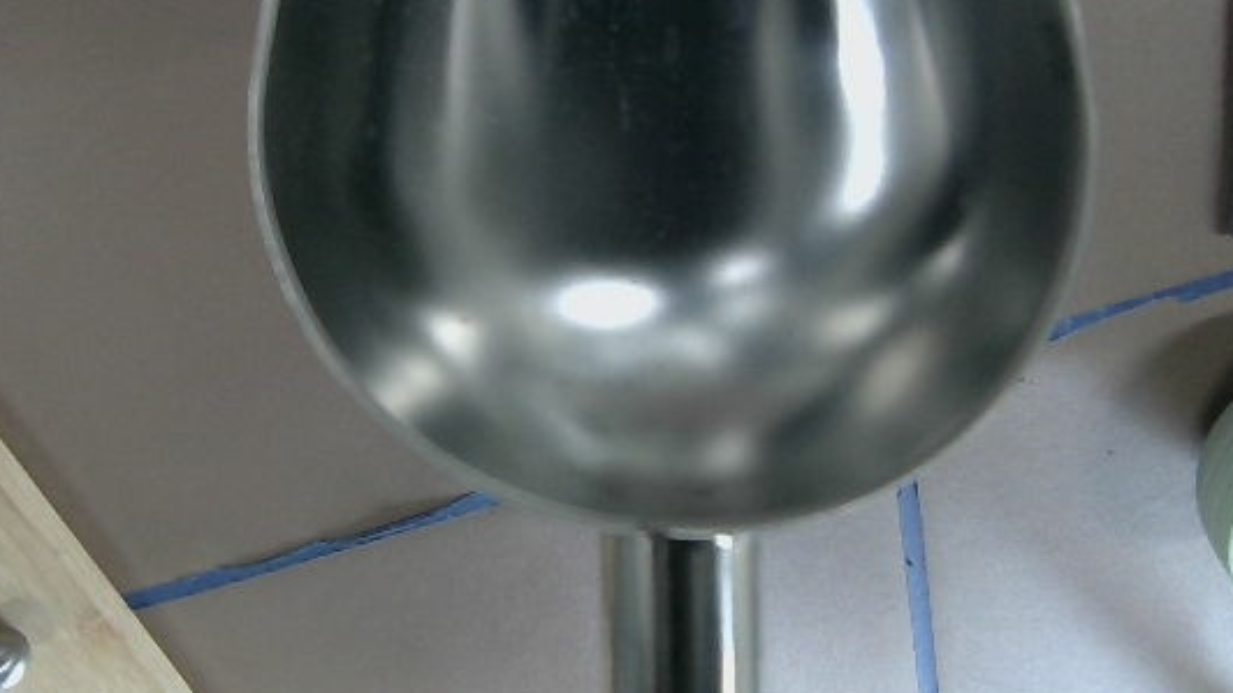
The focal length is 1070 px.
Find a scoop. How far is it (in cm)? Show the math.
Location: (673, 144)
Endpoints: (270, 243), (1067, 243)
Apparent span = 1067 - 270 = 797 px
Actual span: about 10.8 cm
Distance from the camera = focal length * actual span / apparent span = 1070 * 10.8 / 797 = 14.5 cm
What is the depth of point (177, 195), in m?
0.369
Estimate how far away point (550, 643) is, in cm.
49.6
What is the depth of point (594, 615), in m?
0.495
